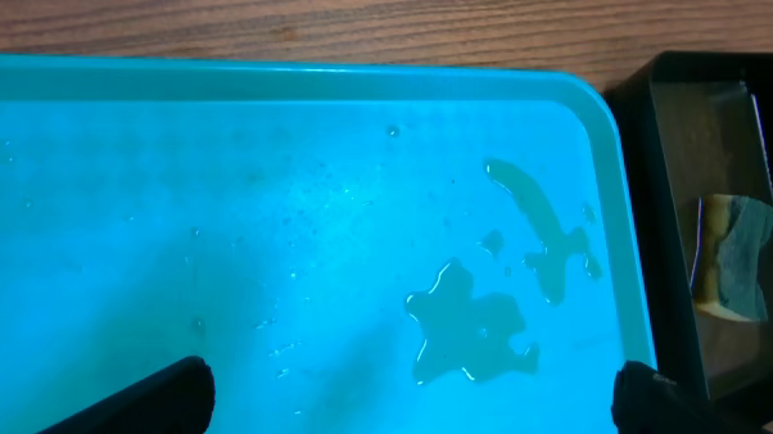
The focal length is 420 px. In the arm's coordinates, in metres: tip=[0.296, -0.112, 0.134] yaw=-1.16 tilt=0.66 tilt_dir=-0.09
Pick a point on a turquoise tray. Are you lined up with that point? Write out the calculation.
Turquoise tray: at (343, 229)
Going straight down, the gripper lands at: (318, 321)
Error right in the image ≈ 0.013 m
Error up in the image ≈ 0.051 m
Image right, in the arm's axes = (cos(yaw), sin(yaw)) = (cos(-1.16), sin(-1.16)) = (0.399, -0.917)
Image up, in the arm's axes = (-sin(yaw), cos(yaw)) = (0.917, 0.399)
Move = error right × image right + error up × image up = 0.013 × (0.399, -0.917) + 0.051 × (0.917, 0.399) = (0.052, 0.008) m
Goal = tip + move = (0.296, -0.112) + (0.052, 0.008) = (0.348, -0.104) m
Distance to move = √(0.052² + 0.008²) = 0.053 m
Lined up (within 0.02 m)? 0.053 ≥ 0.02, so no
